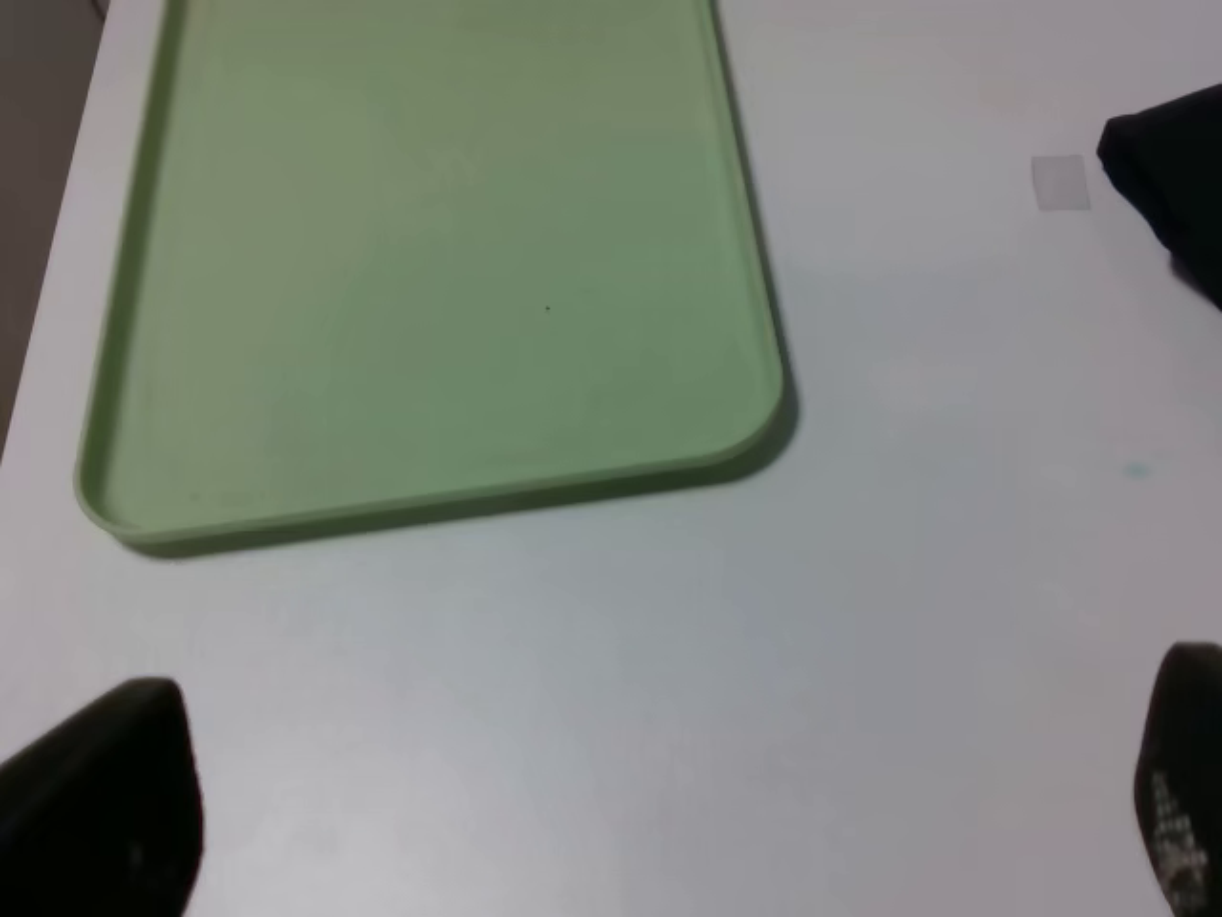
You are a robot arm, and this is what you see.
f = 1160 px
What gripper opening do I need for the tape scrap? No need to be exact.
Roughly 0.02m
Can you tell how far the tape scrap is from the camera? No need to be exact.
Roughly 0.47m
